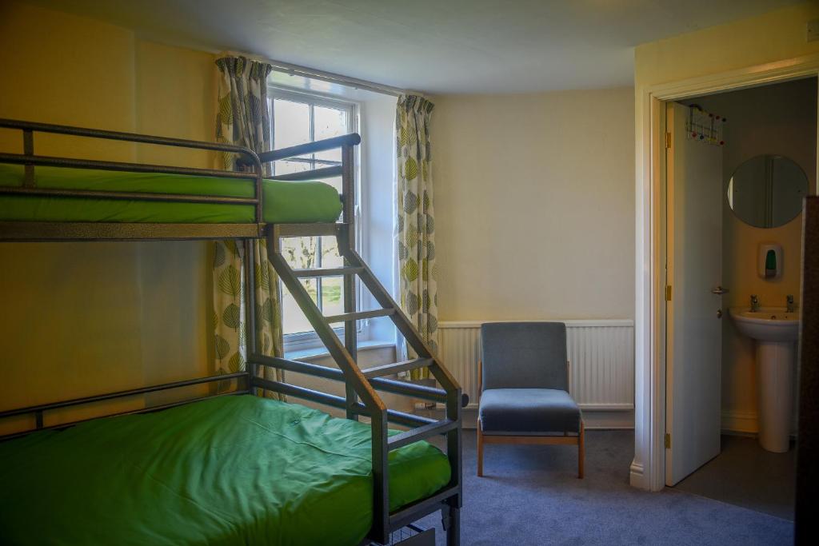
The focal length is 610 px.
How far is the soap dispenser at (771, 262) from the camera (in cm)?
417.2
